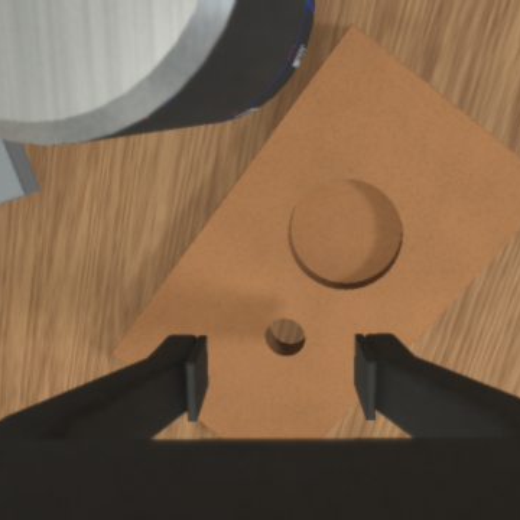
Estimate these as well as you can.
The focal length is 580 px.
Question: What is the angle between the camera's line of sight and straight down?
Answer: 18°

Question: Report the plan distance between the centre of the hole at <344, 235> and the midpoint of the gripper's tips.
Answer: 1.3 inches

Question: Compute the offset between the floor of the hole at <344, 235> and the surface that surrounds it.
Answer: 0.3 inches

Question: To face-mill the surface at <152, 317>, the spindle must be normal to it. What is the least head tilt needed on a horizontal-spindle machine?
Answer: 90°

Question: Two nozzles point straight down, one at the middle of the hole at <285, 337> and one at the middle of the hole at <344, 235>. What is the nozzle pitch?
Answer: 1.7 inches

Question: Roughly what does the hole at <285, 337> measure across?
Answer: 0.6 inches

